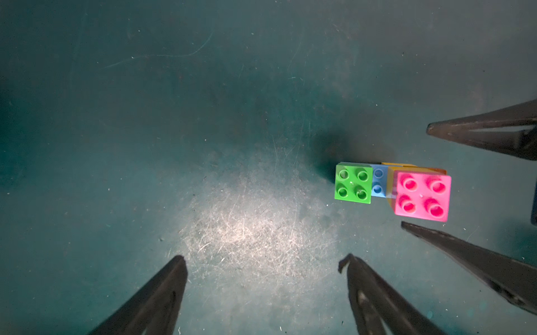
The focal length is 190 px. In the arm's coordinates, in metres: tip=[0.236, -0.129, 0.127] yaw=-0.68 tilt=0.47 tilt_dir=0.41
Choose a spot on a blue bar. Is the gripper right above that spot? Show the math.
Blue bar: pixel (379, 181)
Spot straight below the gripper: (242, 206)
Gap right in the picture ≈ 0.125 m
Gap up in the picture ≈ 0.028 m
Picture right, in the arm's axes = (cos(yaw), sin(yaw)) = (cos(-0.68), sin(-0.68)) = (0.778, -0.629)
Picture up, in the arm's axes = (-sin(yaw), cos(yaw)) = (0.629, 0.778)
Move = gap right × picture right + gap up × picture up = 0.125 × (0.778, -0.629) + 0.028 × (0.629, 0.778) = (0.115, -0.057) m
Target = tip + move = (0.236, -0.129) + (0.115, -0.057) = (0.351, -0.186) m
Distance to move = √(0.115² + (-0.057)²) = 0.128 m
Lined up (within 0.02 m)? 0.128 ≥ 0.02, so no
